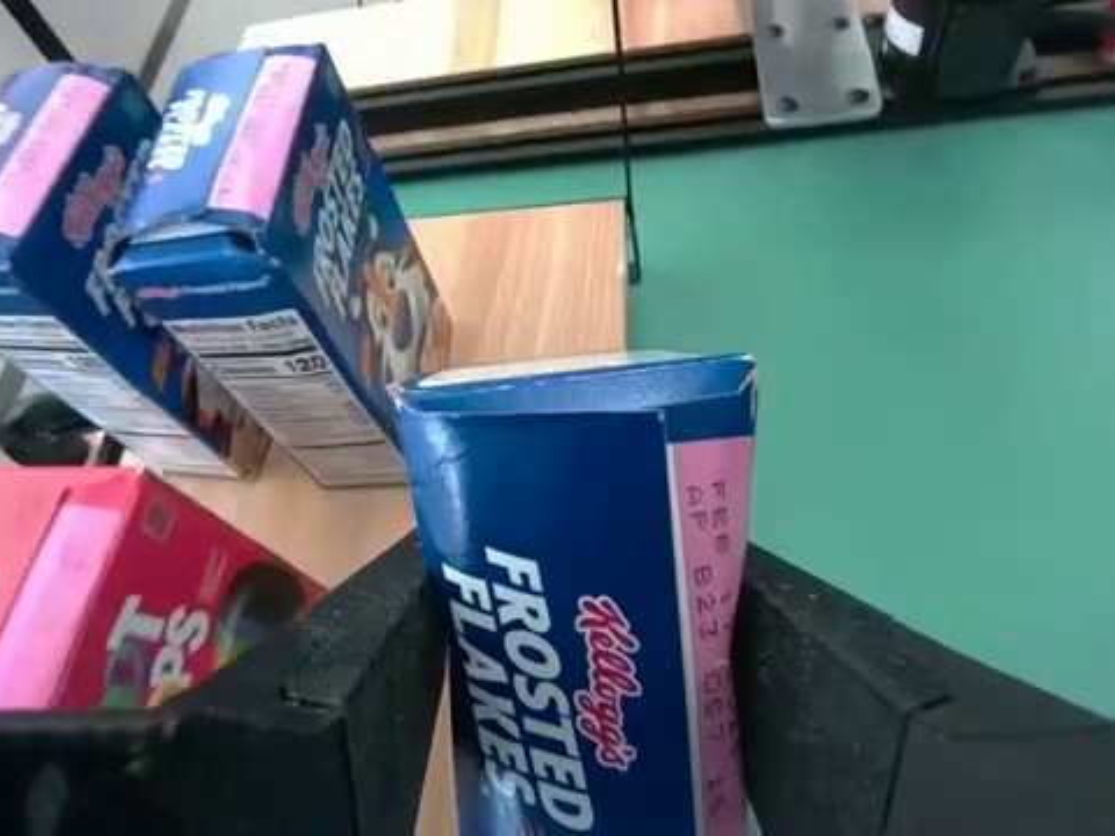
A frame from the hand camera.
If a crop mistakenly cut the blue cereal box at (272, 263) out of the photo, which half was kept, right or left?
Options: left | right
right
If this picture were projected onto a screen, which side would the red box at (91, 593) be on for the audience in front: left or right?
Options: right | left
left
